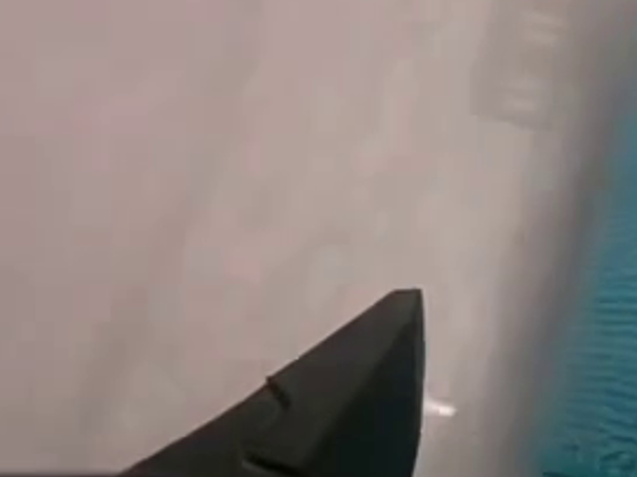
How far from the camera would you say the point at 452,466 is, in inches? About 5.8 in from the camera.
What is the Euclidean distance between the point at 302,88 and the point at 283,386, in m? Best guess: 0.105 m.
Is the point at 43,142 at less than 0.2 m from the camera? yes
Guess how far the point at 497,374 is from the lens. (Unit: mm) Around 154 mm.
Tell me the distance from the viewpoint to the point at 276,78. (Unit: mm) About 171 mm from the camera.
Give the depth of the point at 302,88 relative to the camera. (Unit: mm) Around 171 mm.
